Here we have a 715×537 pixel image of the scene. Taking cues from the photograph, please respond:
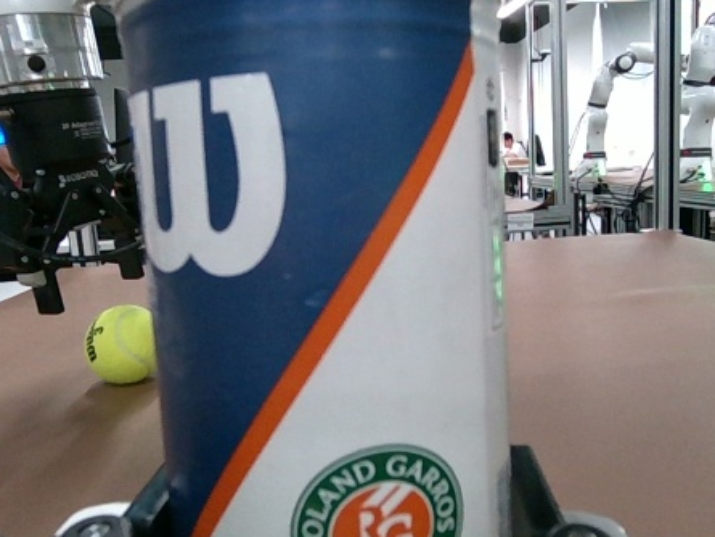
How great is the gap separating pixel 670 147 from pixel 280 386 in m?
1.317

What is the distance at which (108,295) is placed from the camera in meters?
0.974

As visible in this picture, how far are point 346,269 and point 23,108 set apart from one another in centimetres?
42.2

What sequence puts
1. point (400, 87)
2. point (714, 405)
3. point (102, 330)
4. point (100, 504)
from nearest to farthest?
1. point (400, 87)
2. point (100, 504)
3. point (714, 405)
4. point (102, 330)

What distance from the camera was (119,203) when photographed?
18.94 inches

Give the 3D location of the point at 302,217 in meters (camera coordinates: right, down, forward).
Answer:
(-0.008, -0.007, 0.092)

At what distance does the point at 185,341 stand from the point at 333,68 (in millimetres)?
50

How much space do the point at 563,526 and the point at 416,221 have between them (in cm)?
6.6

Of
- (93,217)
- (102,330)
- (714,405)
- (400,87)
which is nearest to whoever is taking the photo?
(400,87)

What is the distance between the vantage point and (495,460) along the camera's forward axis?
0.382 ft

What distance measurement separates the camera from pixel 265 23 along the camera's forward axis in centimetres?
8.7

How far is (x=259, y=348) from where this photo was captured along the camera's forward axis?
98 millimetres

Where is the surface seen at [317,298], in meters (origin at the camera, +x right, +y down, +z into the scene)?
(-0.006, 0.004, 0.095)

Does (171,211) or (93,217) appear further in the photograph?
(93,217)

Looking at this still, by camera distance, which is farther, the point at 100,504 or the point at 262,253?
the point at 100,504

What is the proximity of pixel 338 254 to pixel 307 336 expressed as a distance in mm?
14

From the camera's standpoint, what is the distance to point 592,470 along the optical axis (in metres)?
0.352

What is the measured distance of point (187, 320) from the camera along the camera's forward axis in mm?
104

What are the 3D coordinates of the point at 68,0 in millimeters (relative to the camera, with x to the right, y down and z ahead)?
(-197, -183, 430)

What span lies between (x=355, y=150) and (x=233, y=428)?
0.161ft

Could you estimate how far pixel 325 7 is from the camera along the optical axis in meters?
0.086

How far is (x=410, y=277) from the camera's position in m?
0.097

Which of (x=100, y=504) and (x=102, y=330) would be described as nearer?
(x=100, y=504)
